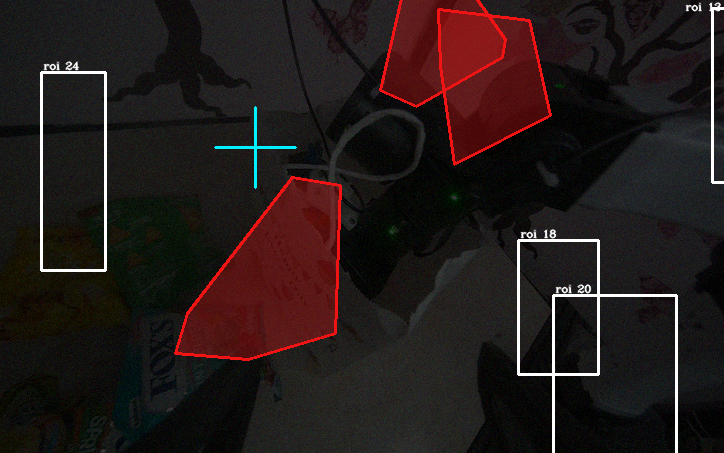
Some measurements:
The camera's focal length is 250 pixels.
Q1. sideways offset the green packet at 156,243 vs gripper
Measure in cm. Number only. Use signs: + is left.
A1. 26.3

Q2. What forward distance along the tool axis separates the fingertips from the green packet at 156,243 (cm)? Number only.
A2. 21.5

